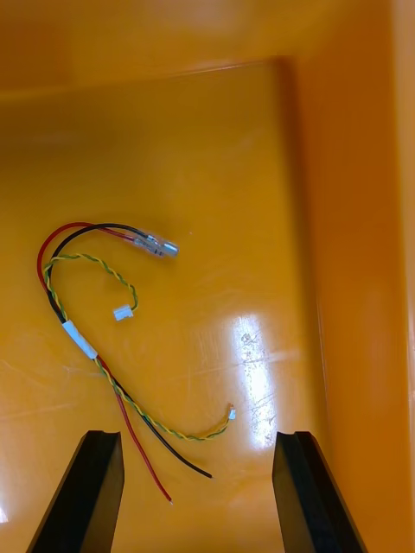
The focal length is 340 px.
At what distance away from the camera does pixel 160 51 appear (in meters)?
0.145

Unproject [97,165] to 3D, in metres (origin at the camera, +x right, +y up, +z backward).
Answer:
(-0.050, 0.054, -0.164)

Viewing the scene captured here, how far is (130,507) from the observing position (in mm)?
205

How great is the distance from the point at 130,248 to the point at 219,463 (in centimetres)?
14.1

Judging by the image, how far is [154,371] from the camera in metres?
0.189

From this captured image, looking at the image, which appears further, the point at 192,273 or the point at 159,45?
the point at 192,273

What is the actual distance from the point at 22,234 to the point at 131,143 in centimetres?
7.0

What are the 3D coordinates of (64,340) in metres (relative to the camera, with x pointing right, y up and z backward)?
(-0.071, -0.034, -0.179)

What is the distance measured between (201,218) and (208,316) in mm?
53

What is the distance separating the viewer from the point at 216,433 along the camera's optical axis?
0.203m

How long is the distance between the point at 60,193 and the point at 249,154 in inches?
3.75

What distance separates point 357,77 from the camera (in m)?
0.135

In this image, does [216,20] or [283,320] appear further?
[283,320]

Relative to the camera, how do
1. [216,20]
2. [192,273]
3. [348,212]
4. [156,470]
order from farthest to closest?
[156,470]
[192,273]
[348,212]
[216,20]

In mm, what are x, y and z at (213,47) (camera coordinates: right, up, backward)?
(6, 102, -150)

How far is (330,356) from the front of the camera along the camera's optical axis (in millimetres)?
198

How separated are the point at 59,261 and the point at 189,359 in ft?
0.285

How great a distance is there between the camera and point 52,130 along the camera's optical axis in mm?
159

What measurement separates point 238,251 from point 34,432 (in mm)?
150

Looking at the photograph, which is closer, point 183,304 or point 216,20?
point 216,20

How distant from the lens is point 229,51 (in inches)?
6.10

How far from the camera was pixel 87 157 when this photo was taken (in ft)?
0.535

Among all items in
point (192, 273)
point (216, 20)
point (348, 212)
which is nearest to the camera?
point (216, 20)
